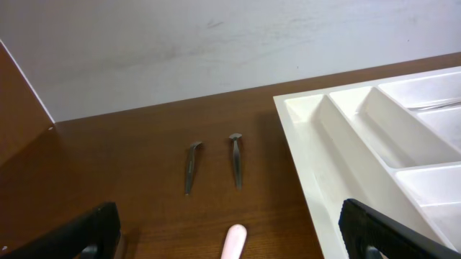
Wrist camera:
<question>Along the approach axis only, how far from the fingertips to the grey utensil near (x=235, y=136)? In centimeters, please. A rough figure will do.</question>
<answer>Around 31 cm to go.</answer>
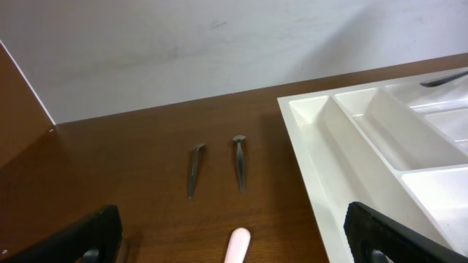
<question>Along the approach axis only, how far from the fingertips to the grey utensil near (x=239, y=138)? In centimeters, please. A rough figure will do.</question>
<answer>Around 31 cm to go.</answer>
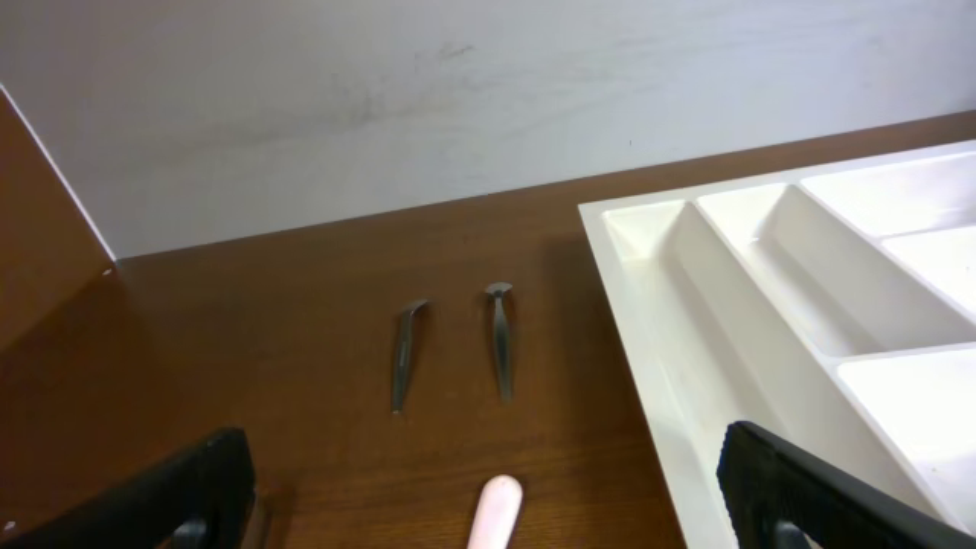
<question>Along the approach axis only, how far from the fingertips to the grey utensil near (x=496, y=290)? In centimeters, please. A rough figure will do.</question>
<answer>Around 31 cm to go.</answer>
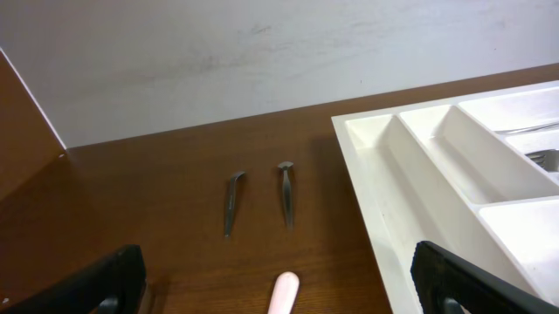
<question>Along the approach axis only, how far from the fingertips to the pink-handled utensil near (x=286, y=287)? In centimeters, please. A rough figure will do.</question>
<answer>Around 11 cm to go.</answer>
